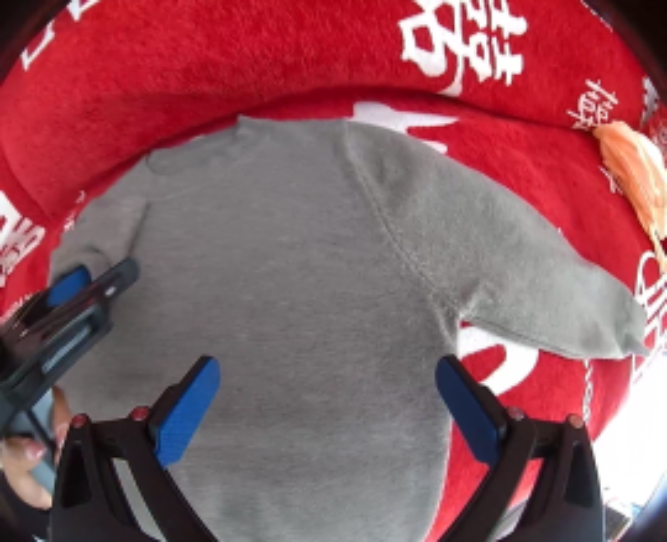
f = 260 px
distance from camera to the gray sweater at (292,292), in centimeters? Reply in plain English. 17.8 centimeters or so.
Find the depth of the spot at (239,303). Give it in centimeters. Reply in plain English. Close to 17.8 centimeters.
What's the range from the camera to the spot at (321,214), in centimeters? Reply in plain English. 19.2 centimeters, roughly.
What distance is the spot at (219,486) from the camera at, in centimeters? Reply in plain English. 13.9 centimeters.
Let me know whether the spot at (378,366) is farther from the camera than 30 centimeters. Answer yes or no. No
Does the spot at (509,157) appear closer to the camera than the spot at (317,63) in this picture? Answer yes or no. No
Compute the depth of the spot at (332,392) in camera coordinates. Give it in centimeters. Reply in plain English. It's about 15.8 centimeters away.
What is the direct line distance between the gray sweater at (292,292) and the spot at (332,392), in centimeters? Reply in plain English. The distance is about 7.4 centimeters.
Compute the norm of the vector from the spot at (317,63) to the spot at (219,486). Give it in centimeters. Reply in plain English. It's about 35.9 centimeters.
